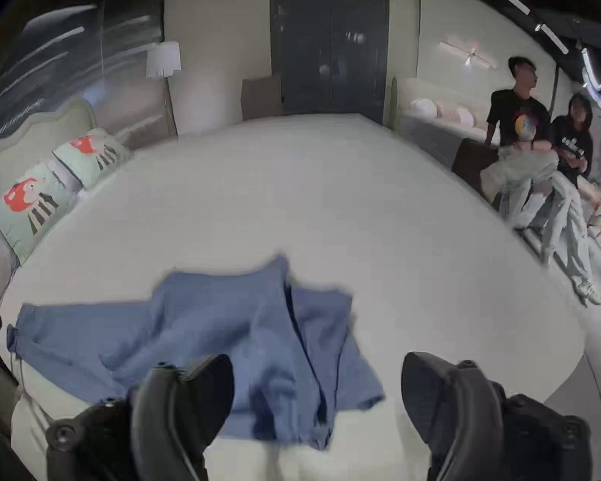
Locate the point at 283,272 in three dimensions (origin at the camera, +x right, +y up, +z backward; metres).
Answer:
(-0.019, -0.034, -0.231)

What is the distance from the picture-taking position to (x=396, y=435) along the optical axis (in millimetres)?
108

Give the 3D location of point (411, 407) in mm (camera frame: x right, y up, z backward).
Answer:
(52, -80, -73)

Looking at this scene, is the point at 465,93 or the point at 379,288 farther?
the point at 465,93

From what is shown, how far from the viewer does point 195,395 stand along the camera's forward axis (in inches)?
2.54

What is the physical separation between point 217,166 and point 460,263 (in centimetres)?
59.3

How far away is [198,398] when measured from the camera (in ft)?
0.215

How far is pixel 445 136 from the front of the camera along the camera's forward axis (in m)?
1.471

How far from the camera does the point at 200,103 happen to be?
224.0 centimetres

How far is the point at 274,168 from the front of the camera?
0.494 metres

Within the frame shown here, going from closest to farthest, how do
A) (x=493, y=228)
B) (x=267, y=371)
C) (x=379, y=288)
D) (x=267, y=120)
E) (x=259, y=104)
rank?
(x=267, y=371) → (x=379, y=288) → (x=493, y=228) → (x=267, y=120) → (x=259, y=104)

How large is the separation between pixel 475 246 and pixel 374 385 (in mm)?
269

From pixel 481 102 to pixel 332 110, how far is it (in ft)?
7.582

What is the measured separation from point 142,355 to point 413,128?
2.693 m

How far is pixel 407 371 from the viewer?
0.086 m

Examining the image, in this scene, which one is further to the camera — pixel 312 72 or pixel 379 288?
pixel 312 72

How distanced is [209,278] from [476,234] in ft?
1.340

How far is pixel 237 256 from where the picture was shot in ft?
0.884

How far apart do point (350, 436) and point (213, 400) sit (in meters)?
0.115

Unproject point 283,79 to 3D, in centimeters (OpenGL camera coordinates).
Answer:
(-25.4, 199.8, -221.4)

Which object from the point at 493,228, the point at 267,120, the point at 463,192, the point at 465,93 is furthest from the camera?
the point at 465,93

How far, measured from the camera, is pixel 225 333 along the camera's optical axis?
177mm

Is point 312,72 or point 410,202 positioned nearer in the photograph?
point 410,202
